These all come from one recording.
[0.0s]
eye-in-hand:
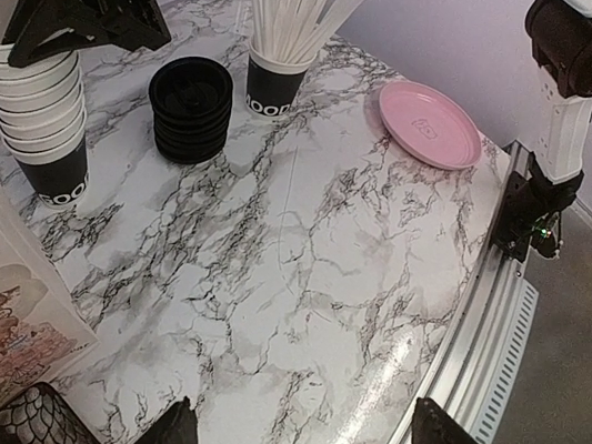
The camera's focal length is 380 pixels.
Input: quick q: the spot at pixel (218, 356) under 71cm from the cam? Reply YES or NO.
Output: YES.
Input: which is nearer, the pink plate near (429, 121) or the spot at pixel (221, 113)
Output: That would be the spot at pixel (221, 113).
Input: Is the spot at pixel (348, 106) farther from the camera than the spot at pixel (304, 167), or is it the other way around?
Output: The spot at pixel (348, 106), by depth.
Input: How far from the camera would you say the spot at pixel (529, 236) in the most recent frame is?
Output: Close to 53.3cm.
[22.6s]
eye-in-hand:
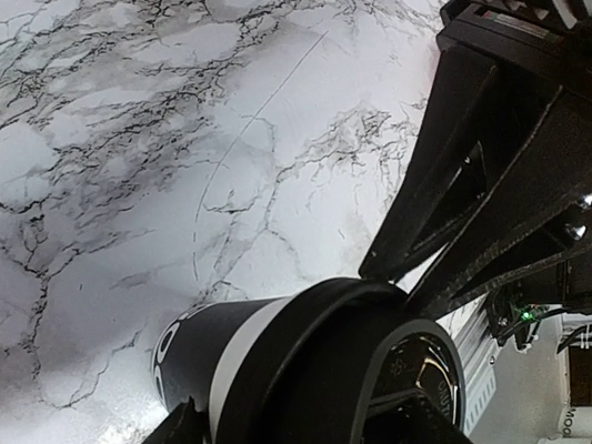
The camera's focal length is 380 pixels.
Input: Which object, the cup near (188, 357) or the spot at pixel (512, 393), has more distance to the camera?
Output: Farther: the spot at pixel (512, 393)
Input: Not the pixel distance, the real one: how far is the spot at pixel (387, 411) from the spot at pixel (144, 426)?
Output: Somewhere around 13.4cm.
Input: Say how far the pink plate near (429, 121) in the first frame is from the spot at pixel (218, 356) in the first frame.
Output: Approximately 51.0cm.
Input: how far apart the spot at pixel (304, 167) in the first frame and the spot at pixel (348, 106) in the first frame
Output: The distance is about 16.5cm.
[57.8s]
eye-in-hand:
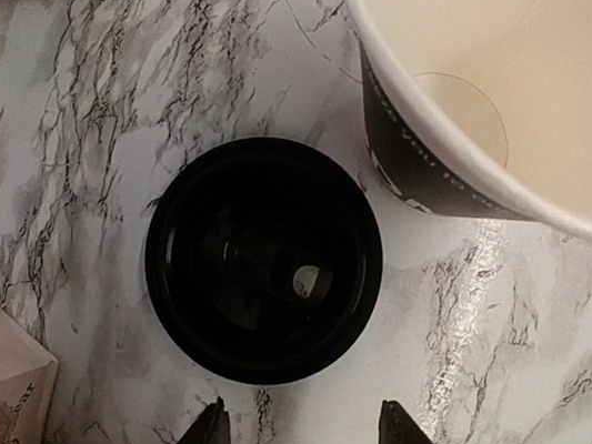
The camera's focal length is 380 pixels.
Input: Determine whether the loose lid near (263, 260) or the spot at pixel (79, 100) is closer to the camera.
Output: Pretty sure it's the loose lid near (263, 260).
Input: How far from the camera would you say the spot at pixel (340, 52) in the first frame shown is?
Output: I'd estimate 66.6cm.
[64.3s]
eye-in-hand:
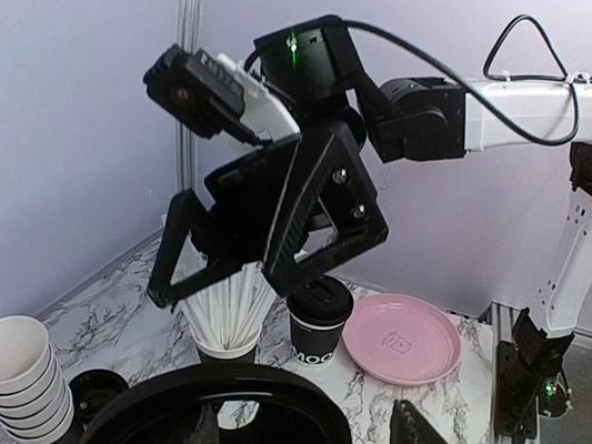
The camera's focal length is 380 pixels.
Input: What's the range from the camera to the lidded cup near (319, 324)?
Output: About 46.1cm from the camera.
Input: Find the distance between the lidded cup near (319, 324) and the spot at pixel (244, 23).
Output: The distance is about 57.4cm.
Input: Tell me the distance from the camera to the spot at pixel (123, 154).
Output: Approximately 67.1cm.
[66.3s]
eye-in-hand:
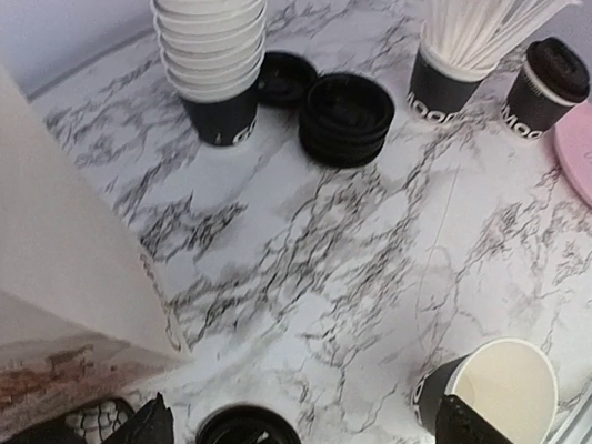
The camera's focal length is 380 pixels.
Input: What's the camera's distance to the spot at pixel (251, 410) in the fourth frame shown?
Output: Roughly 44.5cm from the viewpoint.
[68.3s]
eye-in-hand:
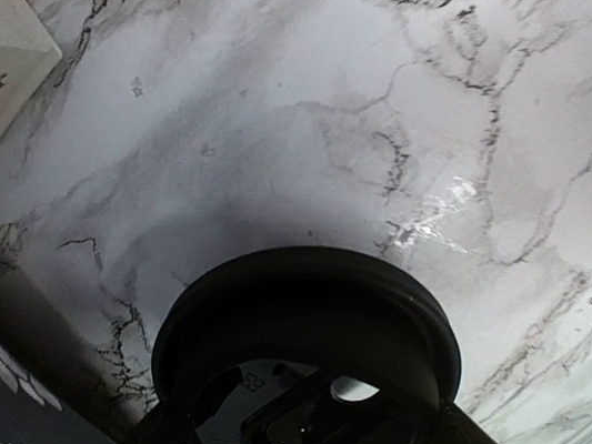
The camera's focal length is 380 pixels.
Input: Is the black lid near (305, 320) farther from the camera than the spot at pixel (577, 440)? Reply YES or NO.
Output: NO.
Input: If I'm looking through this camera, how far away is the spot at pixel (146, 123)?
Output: The camera is 10.1cm from the spot at pixel (146, 123).
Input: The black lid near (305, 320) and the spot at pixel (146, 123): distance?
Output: Close to 7.1cm.
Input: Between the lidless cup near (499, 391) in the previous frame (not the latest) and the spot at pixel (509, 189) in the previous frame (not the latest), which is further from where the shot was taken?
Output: I think the spot at pixel (509, 189) in the previous frame (not the latest).
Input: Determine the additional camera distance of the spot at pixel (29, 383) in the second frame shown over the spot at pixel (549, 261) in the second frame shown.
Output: By about 2.3cm.
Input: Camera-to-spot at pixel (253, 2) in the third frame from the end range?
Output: Close to 64.0cm.
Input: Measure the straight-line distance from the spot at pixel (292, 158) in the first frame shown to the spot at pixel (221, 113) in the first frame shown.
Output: I get 13.8cm.
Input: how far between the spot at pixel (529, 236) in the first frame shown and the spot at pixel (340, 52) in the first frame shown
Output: ~47.6cm
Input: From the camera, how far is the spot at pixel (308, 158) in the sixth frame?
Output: The camera is 10.6cm from the spot at pixel (308, 158) in the sixth frame.
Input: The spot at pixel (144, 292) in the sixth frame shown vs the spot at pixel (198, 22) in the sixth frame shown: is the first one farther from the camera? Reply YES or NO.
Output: YES.
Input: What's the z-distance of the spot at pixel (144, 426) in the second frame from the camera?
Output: Approximately 15.5cm.
